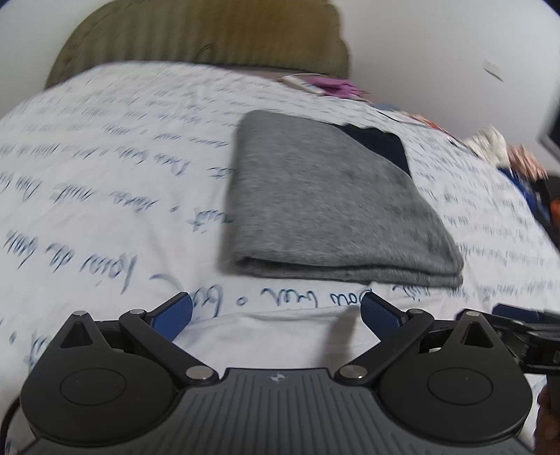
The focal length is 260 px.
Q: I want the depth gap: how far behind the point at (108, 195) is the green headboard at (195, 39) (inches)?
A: The offset in depth of the green headboard at (195, 39) relative to the point at (108, 195) is 24.8 in.
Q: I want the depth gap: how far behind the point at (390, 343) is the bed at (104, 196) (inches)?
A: The offset in depth of the bed at (104, 196) relative to the point at (390, 343) is 4.0 in.
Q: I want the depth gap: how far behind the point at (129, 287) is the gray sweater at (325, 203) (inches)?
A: The offset in depth of the gray sweater at (325, 203) relative to the point at (129, 287) is 3.3 in.
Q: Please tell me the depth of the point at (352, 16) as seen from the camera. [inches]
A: The z-distance from the camera to the point at (352, 16) is 59.1 in.
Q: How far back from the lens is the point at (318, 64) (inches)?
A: From the look of it, the point at (318, 64) is 58.9 in from the camera.
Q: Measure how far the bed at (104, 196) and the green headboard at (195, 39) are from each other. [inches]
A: The distance of the bed at (104, 196) from the green headboard at (195, 39) is about 39.5 in.
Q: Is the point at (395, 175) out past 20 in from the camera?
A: Nope
